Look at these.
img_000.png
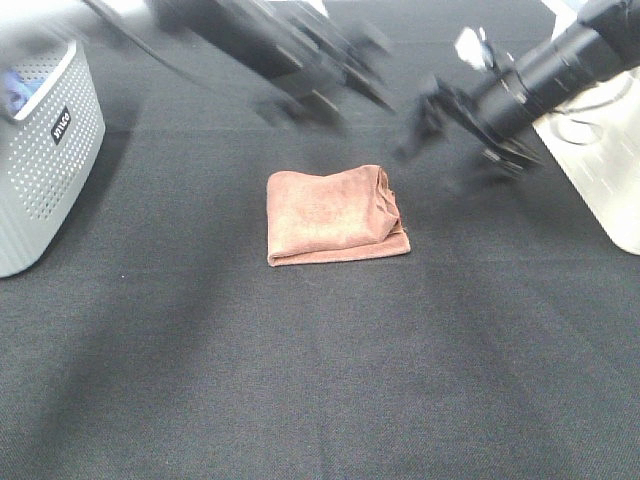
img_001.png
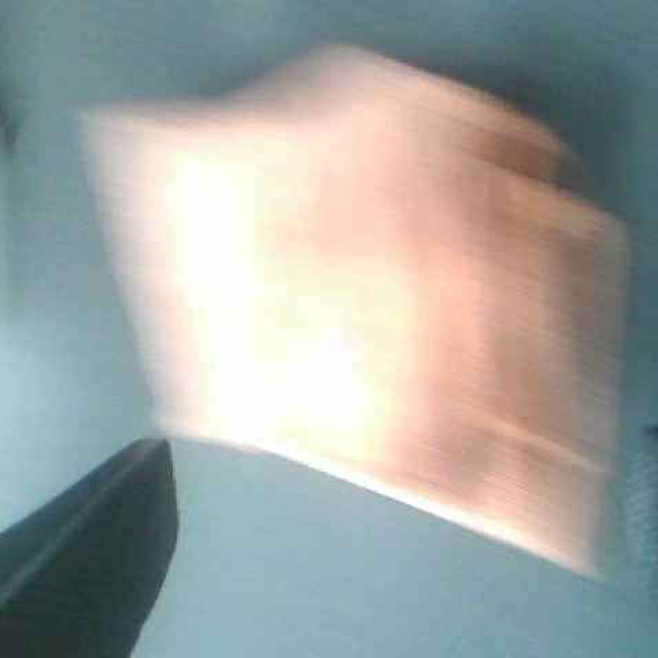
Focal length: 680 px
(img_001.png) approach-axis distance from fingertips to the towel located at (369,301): 11.4 cm
